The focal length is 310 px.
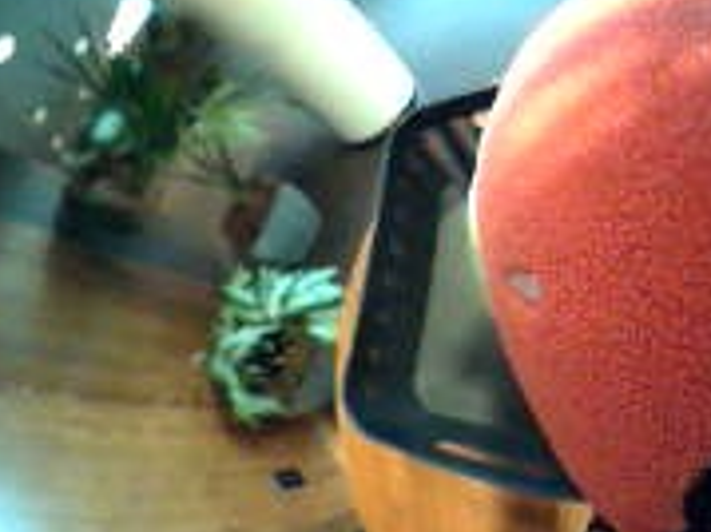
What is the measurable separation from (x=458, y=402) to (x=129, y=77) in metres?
2.23

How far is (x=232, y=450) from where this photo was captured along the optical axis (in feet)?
2.92

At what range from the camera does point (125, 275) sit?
148.2cm

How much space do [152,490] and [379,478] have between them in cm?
66.3

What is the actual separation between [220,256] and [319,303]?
4.950 feet

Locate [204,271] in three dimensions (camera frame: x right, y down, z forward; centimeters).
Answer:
(-109.4, 4.4, 207.3)

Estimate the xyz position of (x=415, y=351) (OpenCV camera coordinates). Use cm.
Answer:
(7.7, 10.6, 38.2)

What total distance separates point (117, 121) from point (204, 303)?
1329 millimetres

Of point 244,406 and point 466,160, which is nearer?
point 466,160

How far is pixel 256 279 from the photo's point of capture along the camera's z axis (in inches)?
46.42

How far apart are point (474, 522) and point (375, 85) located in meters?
1.62

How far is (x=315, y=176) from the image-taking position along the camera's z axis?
77.56 inches

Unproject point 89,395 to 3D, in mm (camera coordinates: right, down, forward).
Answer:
(-822, 425, 694)

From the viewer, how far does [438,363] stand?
36.5cm

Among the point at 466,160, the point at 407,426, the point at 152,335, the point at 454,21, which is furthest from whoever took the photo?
the point at 454,21

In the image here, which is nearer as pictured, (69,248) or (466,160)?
(466,160)

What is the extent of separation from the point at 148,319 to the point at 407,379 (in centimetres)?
139.8

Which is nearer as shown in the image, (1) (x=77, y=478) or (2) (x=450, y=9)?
(1) (x=77, y=478)

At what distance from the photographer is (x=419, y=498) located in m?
0.34

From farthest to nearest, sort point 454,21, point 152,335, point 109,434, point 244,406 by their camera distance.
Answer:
point 454,21 > point 152,335 > point 244,406 > point 109,434

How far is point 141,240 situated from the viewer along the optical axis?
172.6 cm

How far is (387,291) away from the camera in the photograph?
359 mm

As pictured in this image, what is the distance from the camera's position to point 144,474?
1.977ft
